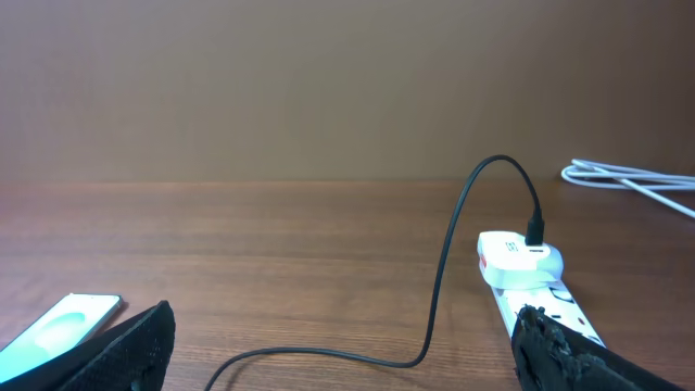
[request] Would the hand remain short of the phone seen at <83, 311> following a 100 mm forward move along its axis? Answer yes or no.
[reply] Yes.
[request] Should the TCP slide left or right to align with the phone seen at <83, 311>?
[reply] left
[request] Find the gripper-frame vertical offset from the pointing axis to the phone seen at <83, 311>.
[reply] Down: 186 mm.
